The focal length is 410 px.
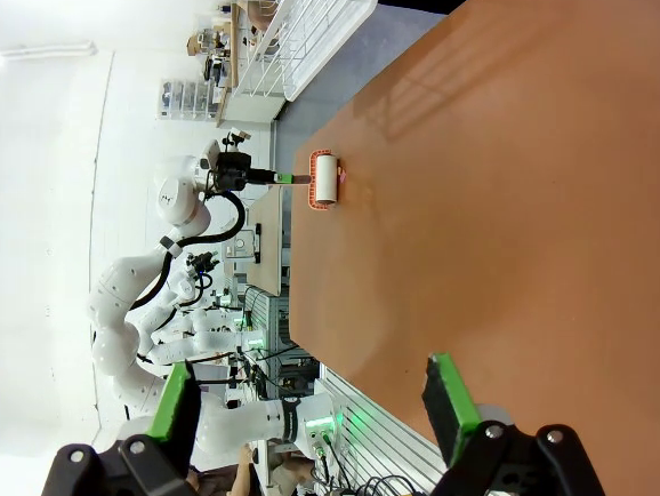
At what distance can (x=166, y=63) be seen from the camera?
3.172m

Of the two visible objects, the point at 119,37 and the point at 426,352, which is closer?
the point at 426,352

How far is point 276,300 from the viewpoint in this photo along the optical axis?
2.158m

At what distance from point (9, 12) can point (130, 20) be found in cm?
112.6

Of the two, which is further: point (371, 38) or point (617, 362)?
point (371, 38)

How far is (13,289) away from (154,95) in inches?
78.52

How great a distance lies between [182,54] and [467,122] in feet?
11.330

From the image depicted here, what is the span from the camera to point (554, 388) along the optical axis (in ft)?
1.145

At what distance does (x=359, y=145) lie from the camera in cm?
90.2

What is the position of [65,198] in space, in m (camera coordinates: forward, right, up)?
(2.817, -2.101, 0.417)

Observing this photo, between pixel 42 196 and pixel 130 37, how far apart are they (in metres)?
1.525

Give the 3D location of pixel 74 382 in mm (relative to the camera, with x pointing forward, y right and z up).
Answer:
(2744, -2041, -1058)

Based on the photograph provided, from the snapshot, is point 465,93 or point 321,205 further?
point 321,205

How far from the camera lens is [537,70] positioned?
1.257 feet

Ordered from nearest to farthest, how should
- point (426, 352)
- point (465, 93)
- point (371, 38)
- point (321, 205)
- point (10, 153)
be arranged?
point (465, 93)
point (426, 352)
point (321, 205)
point (371, 38)
point (10, 153)

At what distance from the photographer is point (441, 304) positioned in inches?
22.19

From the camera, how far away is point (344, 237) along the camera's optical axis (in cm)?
97.0

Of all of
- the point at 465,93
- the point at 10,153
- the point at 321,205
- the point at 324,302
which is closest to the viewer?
the point at 465,93

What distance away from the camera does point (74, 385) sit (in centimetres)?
274.2

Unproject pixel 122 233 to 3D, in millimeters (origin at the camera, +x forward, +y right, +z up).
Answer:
(2978, -1629, 124)

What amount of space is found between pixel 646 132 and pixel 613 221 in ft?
0.274

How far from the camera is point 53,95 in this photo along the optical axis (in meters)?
2.787

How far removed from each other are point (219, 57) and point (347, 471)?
310.8 cm
